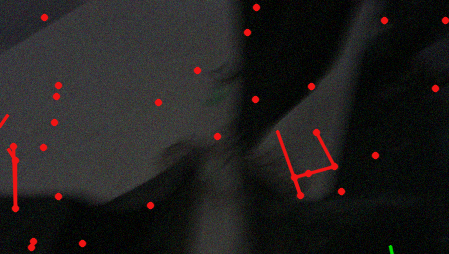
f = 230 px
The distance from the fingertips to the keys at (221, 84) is 11.1 inches.
